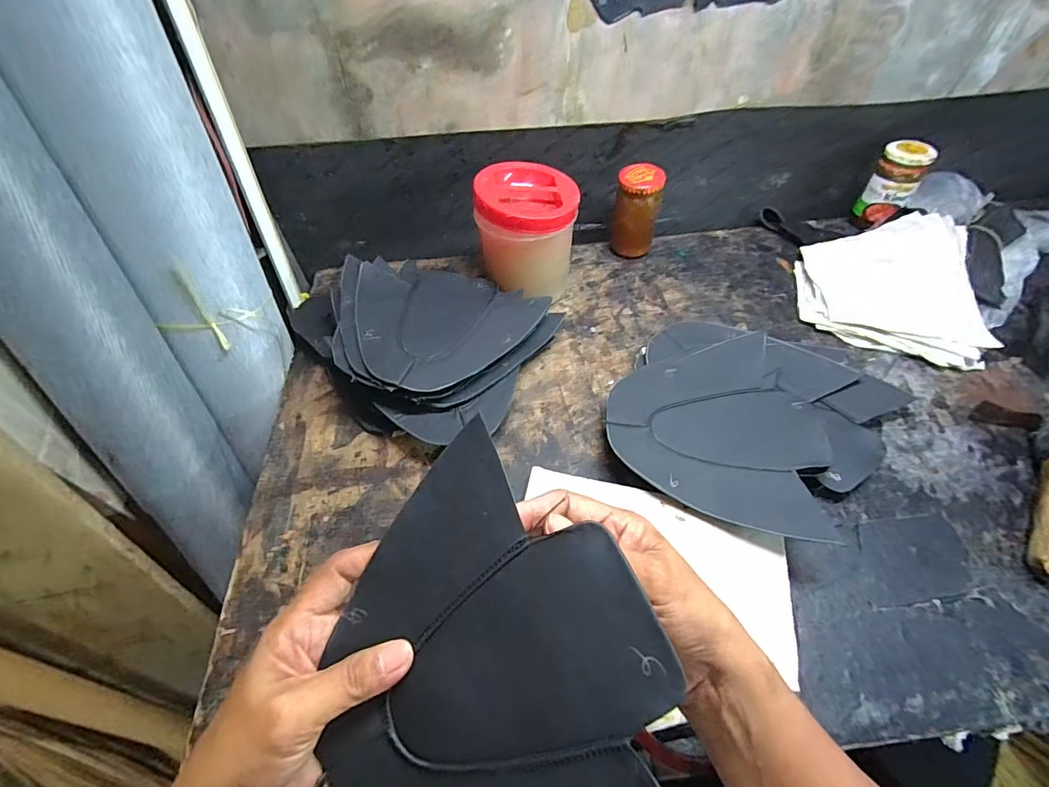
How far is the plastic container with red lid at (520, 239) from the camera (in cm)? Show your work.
Opposite edges: (527, 162), (527, 297)
True span ~ 17.0 cm
Apparent span = 297 - 162 = 135 px
Focal length ~ 460 px
Depth = focal length * true span / apparent span = 460 * 17.0 / 135 = 57.9 cm
